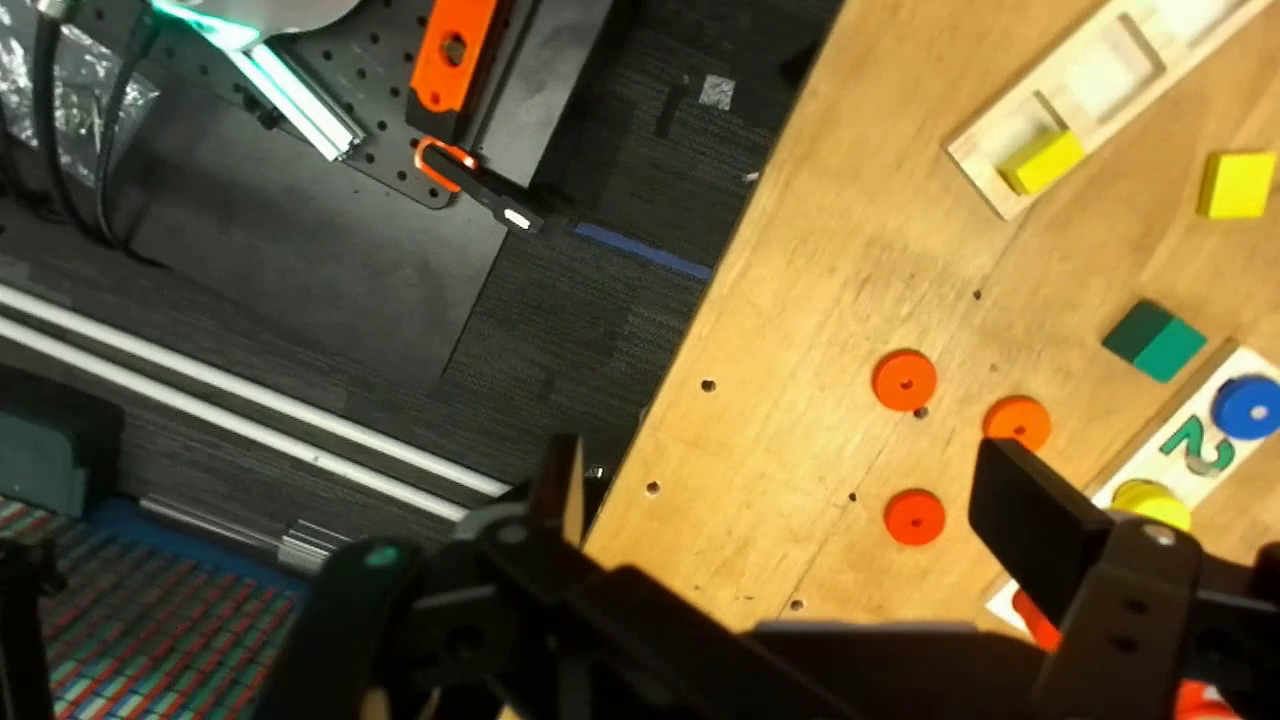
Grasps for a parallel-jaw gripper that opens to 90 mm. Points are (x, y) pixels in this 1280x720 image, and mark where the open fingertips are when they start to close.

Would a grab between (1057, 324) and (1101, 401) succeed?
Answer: No

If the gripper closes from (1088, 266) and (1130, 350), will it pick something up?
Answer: No

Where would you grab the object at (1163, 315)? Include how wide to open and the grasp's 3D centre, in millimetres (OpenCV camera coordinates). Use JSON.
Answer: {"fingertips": [[1141, 263], [1163, 392]], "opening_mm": 82, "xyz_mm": [290, -20, 418]}

